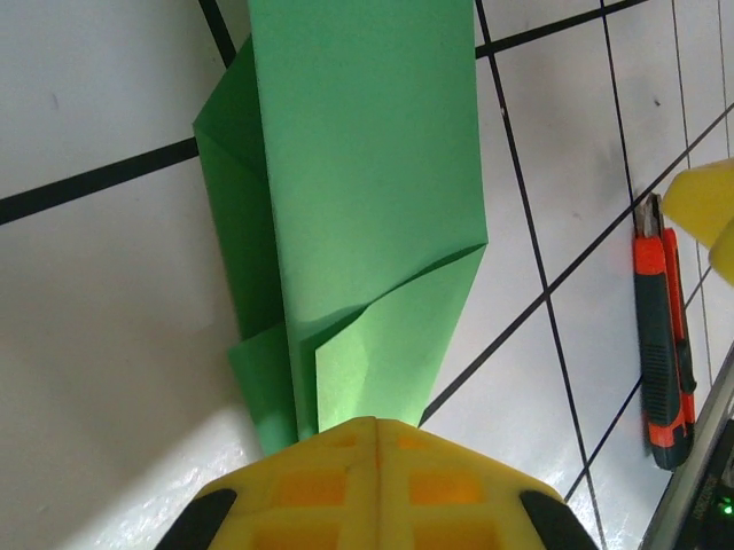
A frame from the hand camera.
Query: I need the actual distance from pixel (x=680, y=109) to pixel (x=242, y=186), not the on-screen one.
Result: approx 31 cm
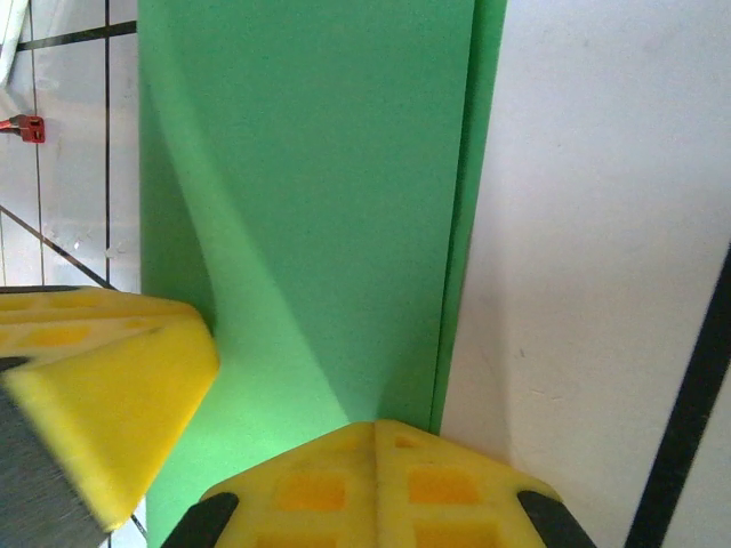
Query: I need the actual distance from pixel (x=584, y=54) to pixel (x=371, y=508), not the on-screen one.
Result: approx 7 cm
